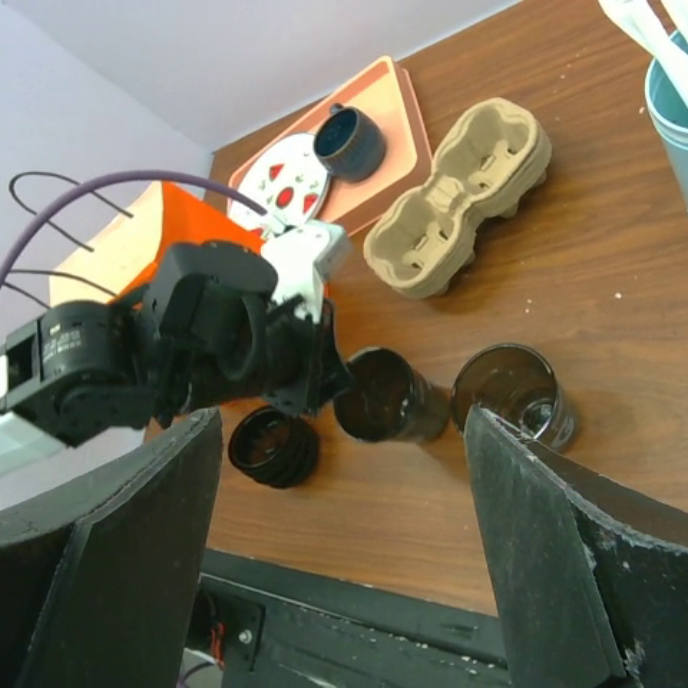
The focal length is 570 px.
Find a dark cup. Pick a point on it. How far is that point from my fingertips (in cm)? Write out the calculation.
Where the fingertips would meet: pixel (341, 420), depth ≈ 14.9 cm
Dark cup: pixel (350, 144), depth ≈ 69.2 cm
Forward = object depth - fingertip depth = 69.2 - 14.9 = 54.3 cm
Right of the fingertips ≈ 0.6 cm
Down from the fingertips ≈ -27.5 cm
Total distance = √(forward² + right² + down²) = √(54.3² + 0.6² + (-27.5)²) = 60.9 cm
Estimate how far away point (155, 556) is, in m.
0.099
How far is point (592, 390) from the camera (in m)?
0.490
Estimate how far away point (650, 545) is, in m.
0.061
